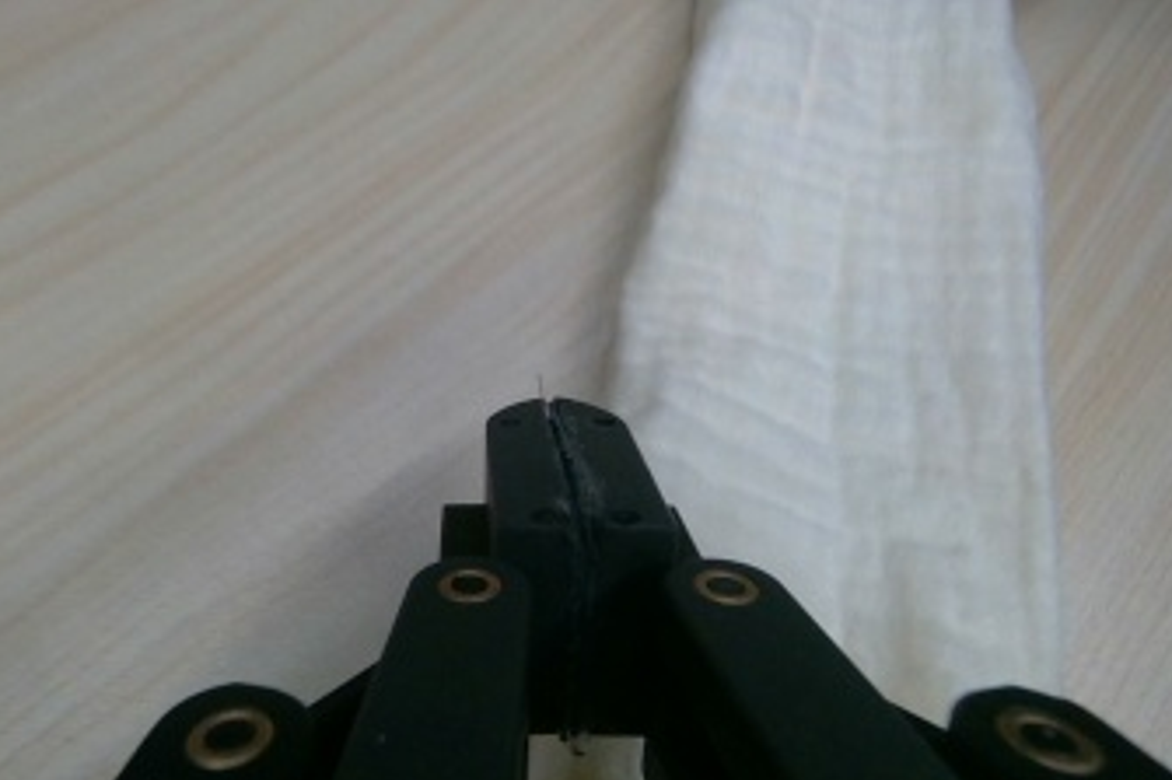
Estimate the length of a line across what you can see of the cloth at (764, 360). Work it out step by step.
Physical size ~ 8.5 cm
Opposite edges: (612, 367), (1042, 350)
Size in pixels = sqrt((1042 - 612)**2 + (367 - 350)**2) = 430 px
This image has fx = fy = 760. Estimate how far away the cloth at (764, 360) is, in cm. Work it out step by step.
Depth = focal length * physical size / size in pixels = 760 * 8.5 / 430 = 15.0 cm
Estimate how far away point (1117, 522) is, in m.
0.133
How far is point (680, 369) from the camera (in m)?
0.145
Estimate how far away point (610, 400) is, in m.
0.142
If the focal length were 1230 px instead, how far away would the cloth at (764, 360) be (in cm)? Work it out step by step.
Depth = focal length * physical size / size in pixels = 1230 * 8.5 / 430 = 24.3 cm
